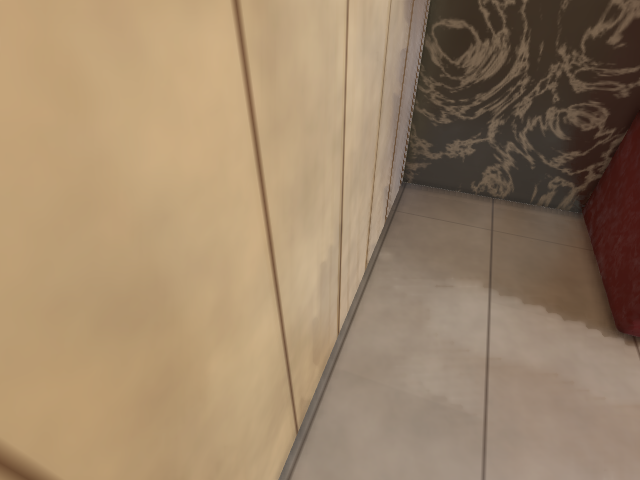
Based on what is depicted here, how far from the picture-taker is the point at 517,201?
5.169 ft

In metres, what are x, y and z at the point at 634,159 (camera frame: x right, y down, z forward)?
(1.054, -0.270, 1.174)

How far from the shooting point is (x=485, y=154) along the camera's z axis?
1.503 m

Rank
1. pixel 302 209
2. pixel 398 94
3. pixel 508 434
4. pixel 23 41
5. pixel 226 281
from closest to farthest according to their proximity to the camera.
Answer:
pixel 23 41 < pixel 226 281 < pixel 302 209 < pixel 508 434 < pixel 398 94

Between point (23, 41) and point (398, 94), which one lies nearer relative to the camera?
point (23, 41)

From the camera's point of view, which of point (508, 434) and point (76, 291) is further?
point (508, 434)

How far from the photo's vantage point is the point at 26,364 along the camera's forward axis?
0.195 meters

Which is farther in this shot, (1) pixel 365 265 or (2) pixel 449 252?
(2) pixel 449 252

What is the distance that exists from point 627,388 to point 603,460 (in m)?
0.235

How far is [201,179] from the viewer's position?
299 mm

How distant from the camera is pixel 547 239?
54.51 inches

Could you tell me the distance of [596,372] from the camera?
956 millimetres

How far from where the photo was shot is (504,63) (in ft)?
4.207

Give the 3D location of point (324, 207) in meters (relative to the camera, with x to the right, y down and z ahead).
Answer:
(0.008, -0.060, 0.642)

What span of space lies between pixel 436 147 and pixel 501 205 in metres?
0.391

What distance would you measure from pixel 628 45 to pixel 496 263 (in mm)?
810

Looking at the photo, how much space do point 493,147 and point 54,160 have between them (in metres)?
1.593

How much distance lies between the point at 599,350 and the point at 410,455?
652 millimetres

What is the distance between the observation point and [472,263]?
1.288 m

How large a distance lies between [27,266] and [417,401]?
91.9 cm

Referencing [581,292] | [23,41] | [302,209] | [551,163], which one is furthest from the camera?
[551,163]

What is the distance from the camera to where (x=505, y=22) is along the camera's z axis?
1210mm

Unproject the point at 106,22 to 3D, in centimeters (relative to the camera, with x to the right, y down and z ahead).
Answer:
(-11.8, -12.0, 19.3)
